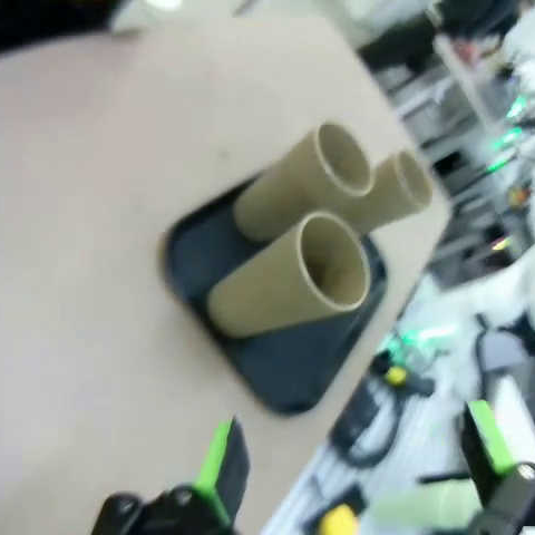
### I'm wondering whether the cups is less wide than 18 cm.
Yes

